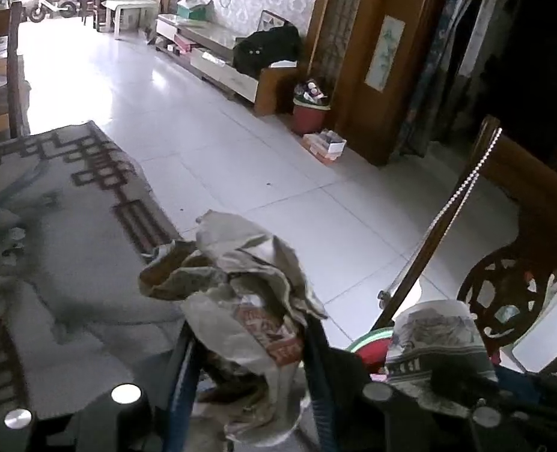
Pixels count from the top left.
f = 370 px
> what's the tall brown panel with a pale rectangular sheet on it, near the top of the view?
a wooden door
> Say whether the spot at pixel <458, 109> sits closer to the lens than the crumpled paper wad at pixel <245, 310> does. Return a boolean.
false
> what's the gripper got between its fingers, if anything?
a crumpled, whitish wrapper or piece of paper
> Say which is more distant from the camera: the spot at pixel <462, 268> or the spot at pixel <479, 35>.
the spot at pixel <479, 35>
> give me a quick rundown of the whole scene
Indoor room with a pale tiled floor, seen from above a table or similar surface with a grey patterned cover on the left. Dark gripper fingers are at the bottom around a crumpled whitish wrapper, and another crumpled piece is at the lower right near a carved wooden chair. Further back there's a low cabinet along the wall, a wooden door and bright light on the floor.
> How far back from the lens is the spot at pixel <154, 449>?
6.2 cm
